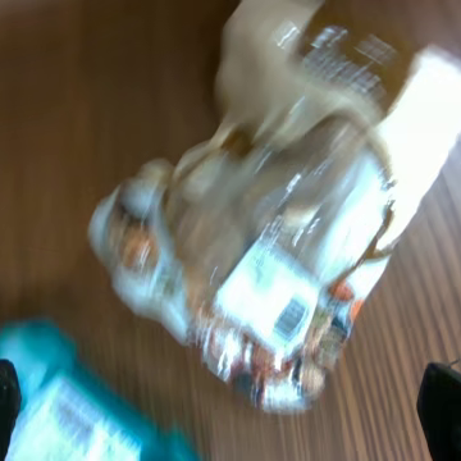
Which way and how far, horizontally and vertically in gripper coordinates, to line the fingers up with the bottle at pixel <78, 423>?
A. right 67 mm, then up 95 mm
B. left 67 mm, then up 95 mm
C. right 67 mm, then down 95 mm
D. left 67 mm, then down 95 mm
D
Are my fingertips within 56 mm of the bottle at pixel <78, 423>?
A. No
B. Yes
A
